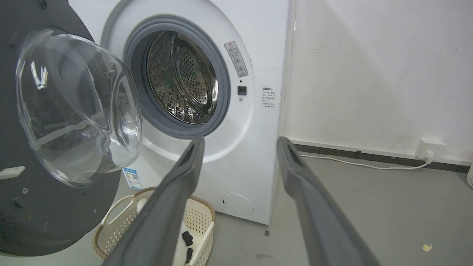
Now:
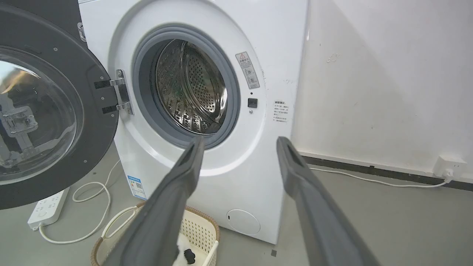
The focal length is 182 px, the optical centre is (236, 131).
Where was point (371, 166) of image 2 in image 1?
[358, 151]
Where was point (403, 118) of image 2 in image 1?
[386, 104]
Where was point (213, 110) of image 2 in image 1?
[205, 102]
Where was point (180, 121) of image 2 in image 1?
[173, 113]
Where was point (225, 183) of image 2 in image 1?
[219, 169]
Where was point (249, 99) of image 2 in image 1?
[238, 87]
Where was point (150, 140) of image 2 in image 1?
[144, 132]
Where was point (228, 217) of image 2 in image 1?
[223, 201]
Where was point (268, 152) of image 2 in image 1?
[258, 136]
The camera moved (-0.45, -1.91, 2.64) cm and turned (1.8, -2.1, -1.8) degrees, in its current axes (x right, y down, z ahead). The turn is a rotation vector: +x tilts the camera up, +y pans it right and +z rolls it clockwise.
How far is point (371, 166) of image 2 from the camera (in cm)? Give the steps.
Same point in image 1: (358, 151)
Lens distortion: small
Corrected for the turn = (358, 151) rotated by (-1.8, 2.1, 1.8) degrees = (368, 161)
Parallax in y = 161 - 166 = -5 px, too small to triangulate
Depth: about 88.2 cm
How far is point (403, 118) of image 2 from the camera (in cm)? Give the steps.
Same point in image 1: (386, 104)
Lens distortion: too large to triangulate
Depth: about 76.3 cm
